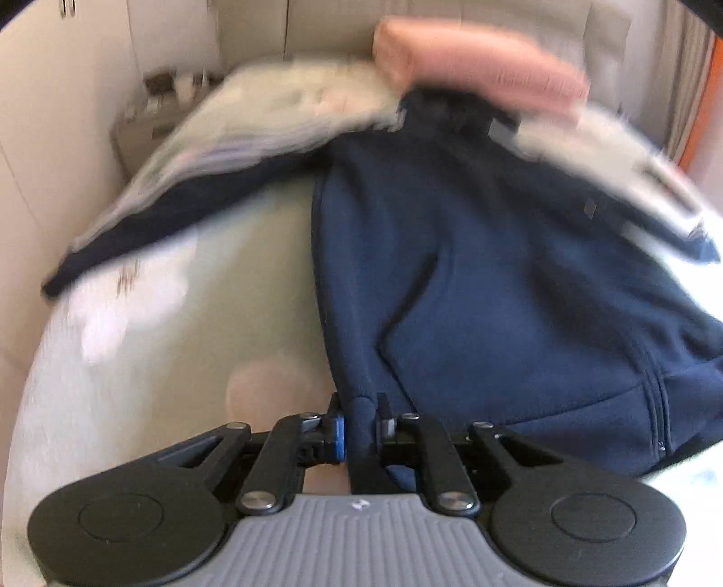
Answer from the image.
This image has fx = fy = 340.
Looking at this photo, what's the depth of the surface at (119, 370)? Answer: 28.1 cm.
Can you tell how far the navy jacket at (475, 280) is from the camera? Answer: 33.8 cm.
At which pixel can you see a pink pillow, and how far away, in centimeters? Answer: (478, 62), 70.2 cm
